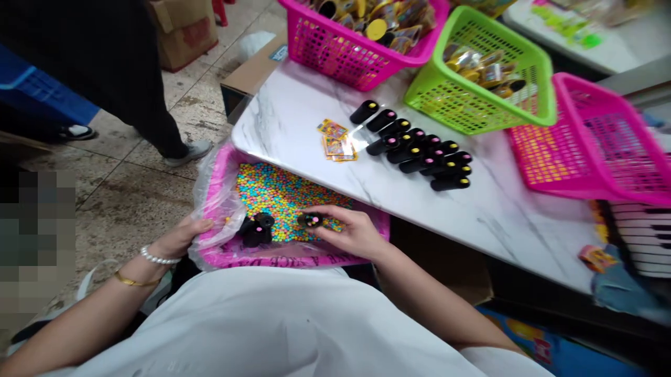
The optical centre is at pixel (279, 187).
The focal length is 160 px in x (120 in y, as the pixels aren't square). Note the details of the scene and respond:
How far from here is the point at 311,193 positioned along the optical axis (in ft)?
1.219

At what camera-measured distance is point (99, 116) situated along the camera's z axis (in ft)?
2.871

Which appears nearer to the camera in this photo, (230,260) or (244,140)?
(230,260)

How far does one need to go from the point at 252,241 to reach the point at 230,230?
0.218ft

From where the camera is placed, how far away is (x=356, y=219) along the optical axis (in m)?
0.237

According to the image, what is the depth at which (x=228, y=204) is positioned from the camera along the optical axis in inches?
10.19

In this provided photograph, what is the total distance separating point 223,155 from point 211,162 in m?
0.023

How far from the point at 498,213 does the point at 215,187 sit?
1.773 ft

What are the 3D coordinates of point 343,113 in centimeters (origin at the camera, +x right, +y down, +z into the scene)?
(11.9, -18.4, 30.5)

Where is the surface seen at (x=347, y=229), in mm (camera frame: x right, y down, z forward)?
(103, 83, 247)

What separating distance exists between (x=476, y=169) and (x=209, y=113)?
122.8 centimetres

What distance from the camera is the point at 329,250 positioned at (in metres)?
0.306

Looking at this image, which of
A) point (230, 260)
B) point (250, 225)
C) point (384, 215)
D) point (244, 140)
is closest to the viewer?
point (230, 260)

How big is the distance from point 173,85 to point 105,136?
21.89 inches

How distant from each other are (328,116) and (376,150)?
0.389ft

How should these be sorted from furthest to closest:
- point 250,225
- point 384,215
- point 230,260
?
point 384,215, point 250,225, point 230,260

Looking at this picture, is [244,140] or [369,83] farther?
[369,83]

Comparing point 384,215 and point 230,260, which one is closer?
point 230,260

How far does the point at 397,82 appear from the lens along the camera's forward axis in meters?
0.361

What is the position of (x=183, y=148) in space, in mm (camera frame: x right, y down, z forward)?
(-447, -243, 760)

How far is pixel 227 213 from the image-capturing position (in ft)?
0.812

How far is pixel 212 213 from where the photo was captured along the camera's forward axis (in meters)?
0.245

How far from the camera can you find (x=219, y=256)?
23.1cm
